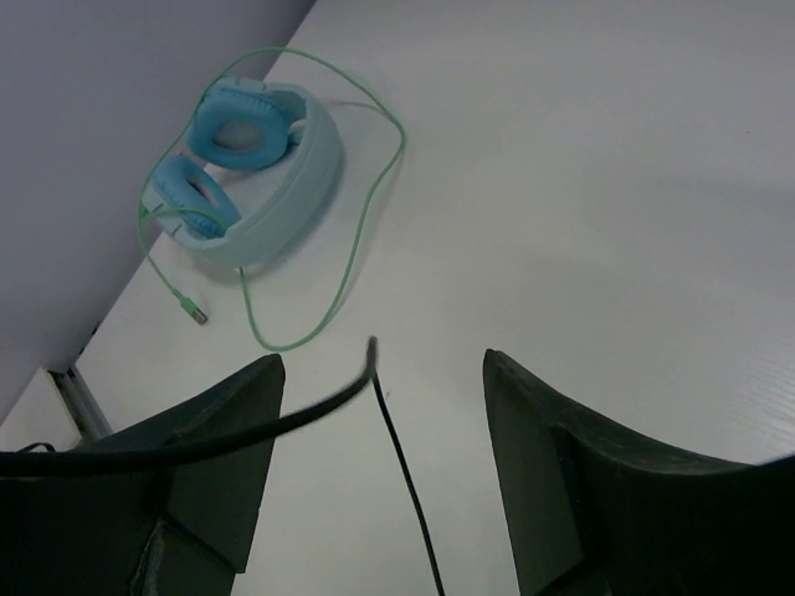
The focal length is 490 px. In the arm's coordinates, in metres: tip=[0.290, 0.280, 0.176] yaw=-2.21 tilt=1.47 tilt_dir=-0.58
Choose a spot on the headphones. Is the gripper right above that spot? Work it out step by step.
Headphones: pixel (250, 124)
Going straight down, the gripper lands at: (540, 470)
Error right in the image ≈ -0.208 m
Error up in the image ≈ 0.342 m
Image right, in the arm's axes = (cos(yaw), sin(yaw)) = (cos(-2.21), sin(-2.21)) = (-0.597, -0.803)
Image up, in the arm's axes = (-sin(yaw), cos(yaw)) = (0.803, -0.597)
Move = error right * image right + error up * image up = -0.208 * (-0.597, -0.803) + 0.342 * (0.803, -0.597) = (0.399, -0.037) m
Target = tip + move = (0.290, 0.280) + (0.399, -0.037) = (0.689, 0.243) m
Length of the move = sqrt(0.399^2 + (-0.037)^2) = 0.401 m
Lined up (within 0.02 m)? 0.401 >= 0.02, so no
